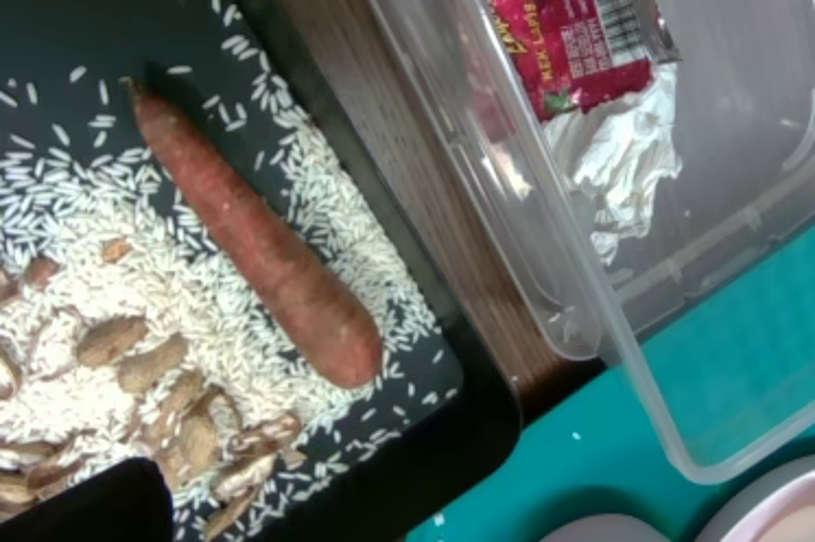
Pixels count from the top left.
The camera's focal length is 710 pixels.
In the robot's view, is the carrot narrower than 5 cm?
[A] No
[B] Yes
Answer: B
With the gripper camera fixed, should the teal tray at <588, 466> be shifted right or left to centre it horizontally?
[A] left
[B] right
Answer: A
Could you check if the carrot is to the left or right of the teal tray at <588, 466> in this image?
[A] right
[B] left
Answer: B
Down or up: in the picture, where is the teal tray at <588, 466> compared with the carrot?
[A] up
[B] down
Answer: B
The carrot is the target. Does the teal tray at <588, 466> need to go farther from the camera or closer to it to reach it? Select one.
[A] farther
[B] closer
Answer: B
